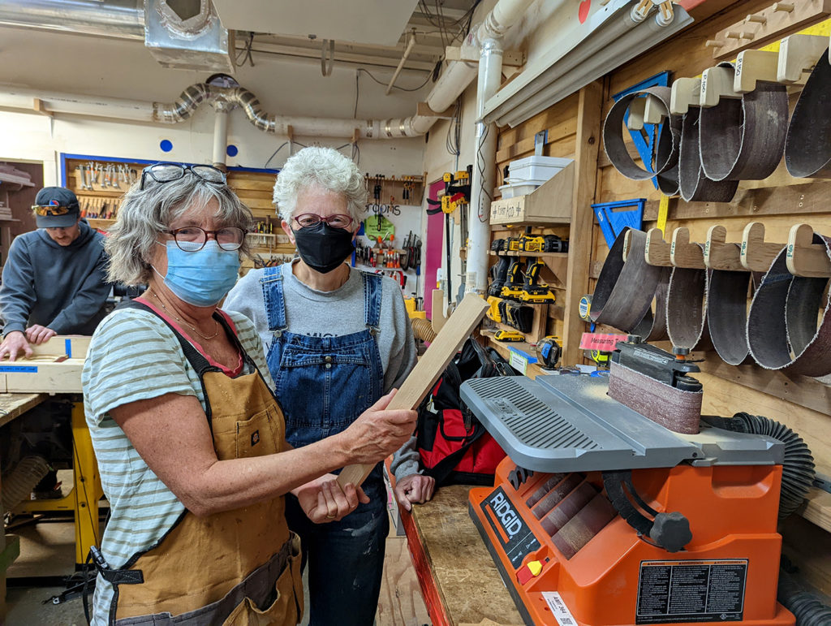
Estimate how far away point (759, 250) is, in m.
1.041
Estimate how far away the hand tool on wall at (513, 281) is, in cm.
293.8
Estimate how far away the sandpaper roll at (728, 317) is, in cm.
122.0
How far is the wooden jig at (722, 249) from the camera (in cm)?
113.2
